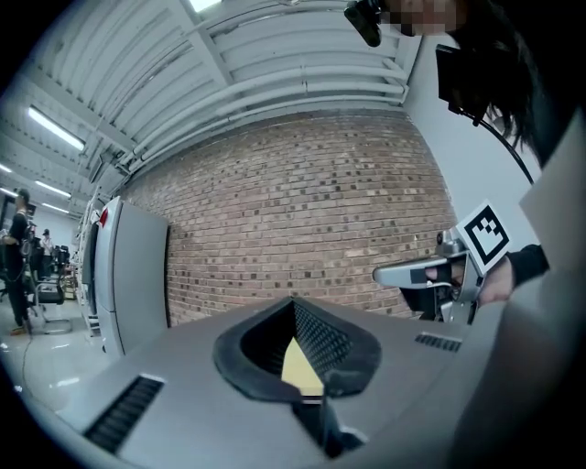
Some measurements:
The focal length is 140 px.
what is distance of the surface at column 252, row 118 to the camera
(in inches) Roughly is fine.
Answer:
Approximately 50 inches.
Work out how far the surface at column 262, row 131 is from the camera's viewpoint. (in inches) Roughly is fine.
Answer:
Approximately 48 inches.
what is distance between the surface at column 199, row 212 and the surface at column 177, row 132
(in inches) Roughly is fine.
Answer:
Approximately 43 inches.
